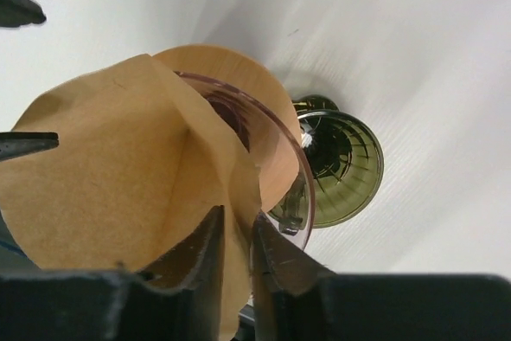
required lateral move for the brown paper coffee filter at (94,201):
Left
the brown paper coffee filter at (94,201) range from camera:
15.1 cm
